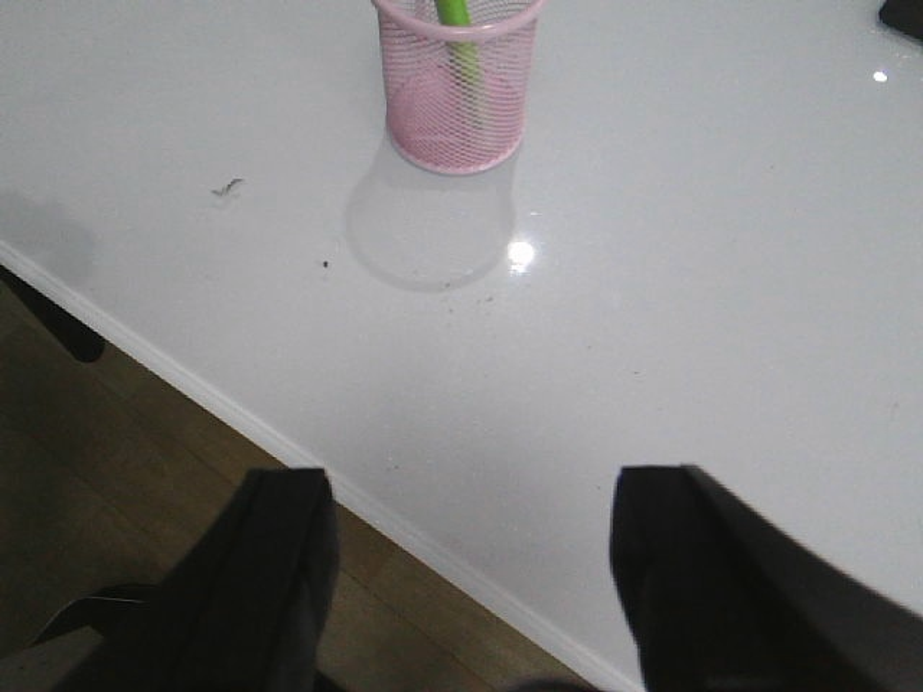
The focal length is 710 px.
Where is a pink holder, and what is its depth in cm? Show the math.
Pixel: (456, 80)
Edge pixels: (385, 87), (525, 87)
Apparent size = 525 - 385 = 140 px
True size ≈ 7.1 cm
Distance from the camera = focal length * true size / apparent size = 710 * 7.1 / 140 = 36.0 cm
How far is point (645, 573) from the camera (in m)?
0.096
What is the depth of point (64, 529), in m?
1.065
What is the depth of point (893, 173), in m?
0.404
